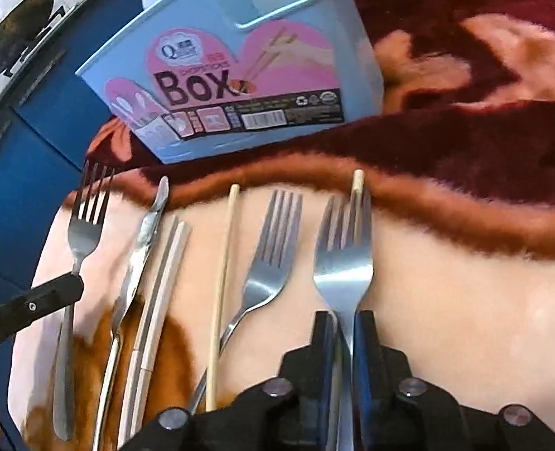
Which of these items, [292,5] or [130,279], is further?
[130,279]

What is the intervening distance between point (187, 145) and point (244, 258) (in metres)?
0.113

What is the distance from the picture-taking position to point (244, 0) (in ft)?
0.591

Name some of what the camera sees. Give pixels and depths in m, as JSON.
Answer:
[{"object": "box", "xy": [252, 71], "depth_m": 0.169}, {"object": "blanket", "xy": [536, 238], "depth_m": 0.100}, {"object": "chopsticks", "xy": [222, 276], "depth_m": 0.168}, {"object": "forks", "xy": [274, 260], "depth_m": 0.156}]

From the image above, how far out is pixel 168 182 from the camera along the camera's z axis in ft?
0.776

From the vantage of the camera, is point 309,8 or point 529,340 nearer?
point 529,340

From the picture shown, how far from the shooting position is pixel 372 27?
9.07 inches

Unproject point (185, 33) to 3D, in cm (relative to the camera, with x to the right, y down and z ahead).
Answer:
(-5.2, -9.9, 15.5)

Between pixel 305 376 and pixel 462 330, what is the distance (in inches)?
2.30

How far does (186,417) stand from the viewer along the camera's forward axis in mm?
68

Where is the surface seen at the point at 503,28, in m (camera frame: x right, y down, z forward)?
(0.143, -0.136, 0.163)

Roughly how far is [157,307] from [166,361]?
0.030 m

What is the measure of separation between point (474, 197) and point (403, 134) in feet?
0.172

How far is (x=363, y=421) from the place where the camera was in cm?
6.8

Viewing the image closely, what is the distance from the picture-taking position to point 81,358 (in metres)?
0.209

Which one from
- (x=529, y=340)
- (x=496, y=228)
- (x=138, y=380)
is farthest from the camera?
(x=138, y=380)

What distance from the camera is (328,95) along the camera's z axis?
174 millimetres

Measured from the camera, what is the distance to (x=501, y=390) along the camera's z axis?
83mm
